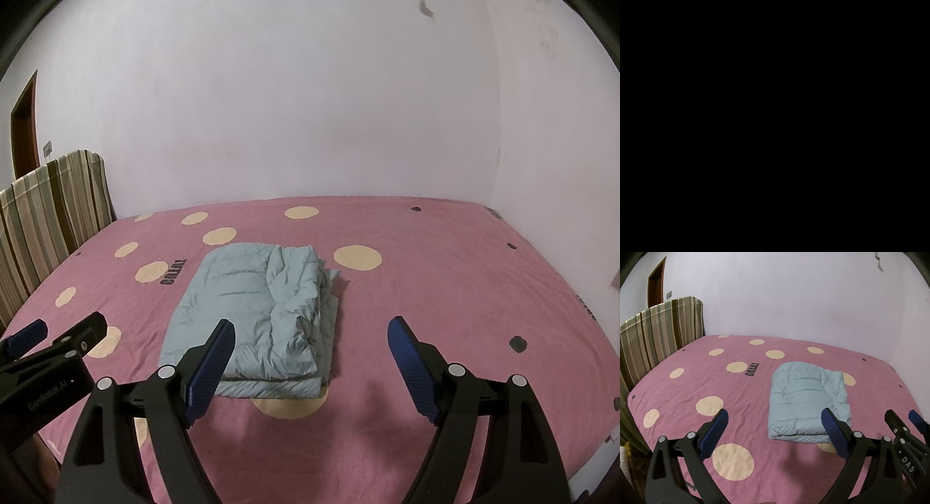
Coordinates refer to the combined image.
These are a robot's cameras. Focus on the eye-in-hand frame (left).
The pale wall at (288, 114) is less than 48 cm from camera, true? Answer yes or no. no
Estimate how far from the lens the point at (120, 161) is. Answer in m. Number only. 0.828
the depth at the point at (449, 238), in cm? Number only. 58.0
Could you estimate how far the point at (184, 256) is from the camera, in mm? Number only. 582
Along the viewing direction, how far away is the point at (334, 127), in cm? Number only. 77.9
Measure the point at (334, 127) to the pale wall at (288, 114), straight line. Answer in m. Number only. 0.170
